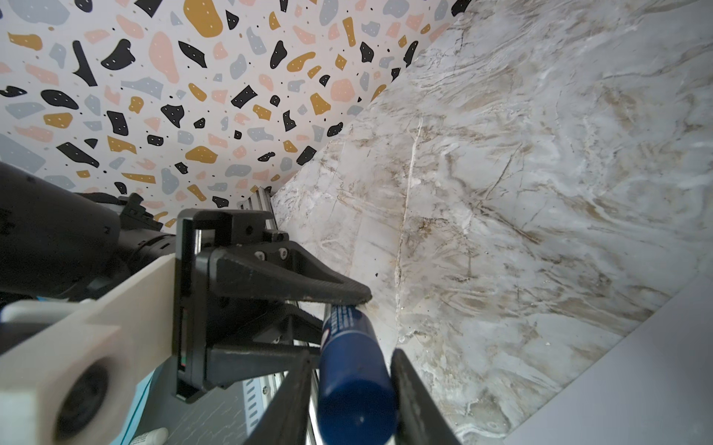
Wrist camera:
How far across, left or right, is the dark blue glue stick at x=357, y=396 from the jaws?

Right by 0.1 inches

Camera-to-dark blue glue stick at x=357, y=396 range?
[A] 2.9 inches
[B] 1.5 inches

[A]

